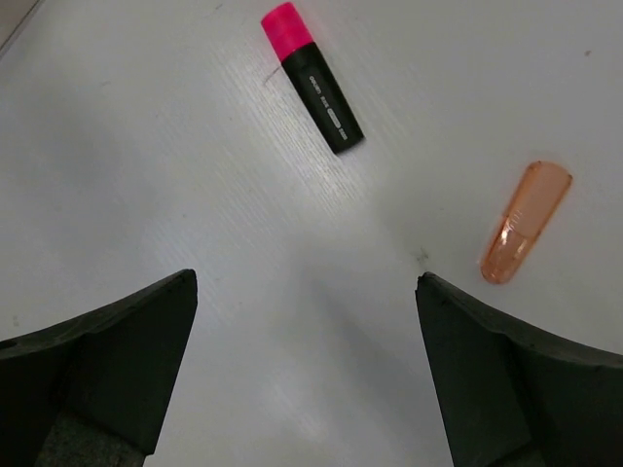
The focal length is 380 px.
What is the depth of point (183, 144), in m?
0.286
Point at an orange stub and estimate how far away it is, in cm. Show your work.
Pixel: (541, 190)
Endpoints: (493, 282), (555, 164)
Apparent span = sqrt((555 - 493)**2 + (282 - 164)**2) = 133 px
Actual span ~ 8.6 cm
Depth = focal length * actual span / apparent span = 380 * 8.6 / 133 = 24.6 cm
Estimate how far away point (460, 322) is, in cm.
10.2
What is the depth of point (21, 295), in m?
0.315
